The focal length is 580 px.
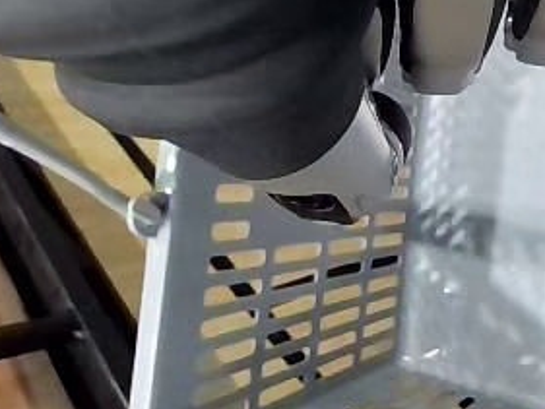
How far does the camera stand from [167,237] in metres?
0.255

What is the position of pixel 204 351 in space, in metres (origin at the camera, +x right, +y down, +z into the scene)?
(-0.029, 0.065, 0.277)

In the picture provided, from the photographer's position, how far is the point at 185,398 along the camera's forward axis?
282 mm

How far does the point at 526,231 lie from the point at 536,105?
77mm

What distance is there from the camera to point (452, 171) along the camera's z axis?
366 millimetres

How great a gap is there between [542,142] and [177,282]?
0.223 meters

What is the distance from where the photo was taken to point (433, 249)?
379mm

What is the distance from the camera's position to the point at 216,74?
0.227 feet

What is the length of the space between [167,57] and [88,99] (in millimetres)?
16

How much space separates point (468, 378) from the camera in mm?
363

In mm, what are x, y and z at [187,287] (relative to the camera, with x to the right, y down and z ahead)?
(-36, 35, 264)

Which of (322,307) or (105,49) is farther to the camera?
(322,307)

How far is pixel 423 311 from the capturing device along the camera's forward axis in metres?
0.383

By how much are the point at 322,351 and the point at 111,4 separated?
11.93 inches

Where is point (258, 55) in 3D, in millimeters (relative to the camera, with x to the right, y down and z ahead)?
(-2, -17, 66)

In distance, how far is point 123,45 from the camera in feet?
0.213

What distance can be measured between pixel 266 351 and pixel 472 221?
6.02 inches

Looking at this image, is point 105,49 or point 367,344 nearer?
point 105,49

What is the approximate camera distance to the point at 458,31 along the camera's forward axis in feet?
0.294
